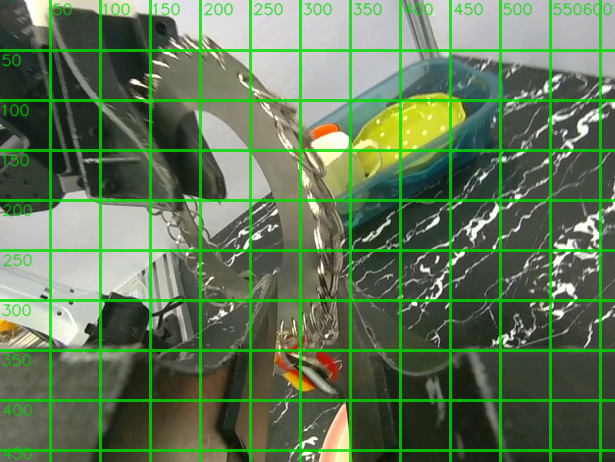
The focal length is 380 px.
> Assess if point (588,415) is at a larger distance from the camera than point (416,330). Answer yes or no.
no
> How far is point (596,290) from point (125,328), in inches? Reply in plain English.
About 21.7 inches, straight-line.
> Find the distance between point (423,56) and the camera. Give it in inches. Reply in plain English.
Depth: 32.8 inches.
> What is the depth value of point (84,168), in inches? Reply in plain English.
Around 8.1 inches.
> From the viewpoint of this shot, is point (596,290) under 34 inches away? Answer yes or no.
yes
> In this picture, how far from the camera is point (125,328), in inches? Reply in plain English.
19.8 inches from the camera.
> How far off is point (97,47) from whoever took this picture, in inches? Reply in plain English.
Roughly 7.6 inches from the viewpoint.
